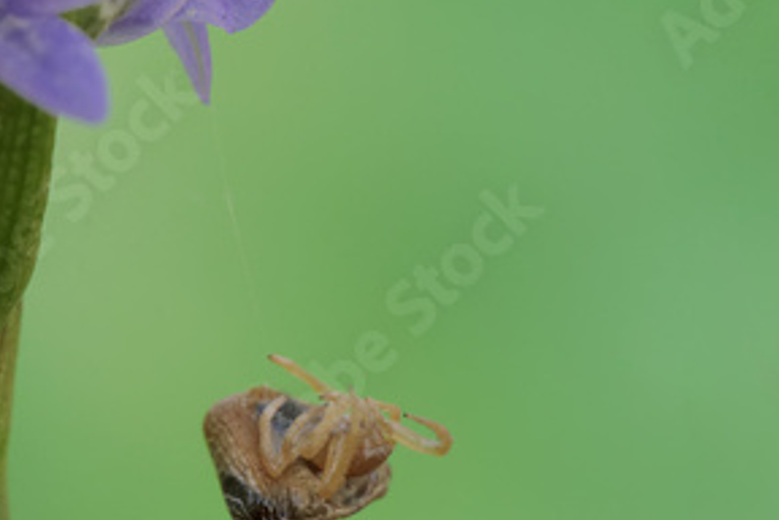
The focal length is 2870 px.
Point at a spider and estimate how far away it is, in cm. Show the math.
Pixel: (307, 456)
Endpoints: (217, 472), (447, 431)
Size in pixels = √((447 − 217)² + (472 − 431)²) = 234 px
Physical size ≈ 1.1 cm
Distance from the camera = focal length × physical size / size in pixels = 2870 × 1.1 / 234 = 13.5 cm
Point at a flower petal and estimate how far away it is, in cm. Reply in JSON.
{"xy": [41, 63], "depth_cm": 9.9}
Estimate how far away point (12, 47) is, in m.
0.100
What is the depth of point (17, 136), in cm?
10.7
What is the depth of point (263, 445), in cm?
13.6
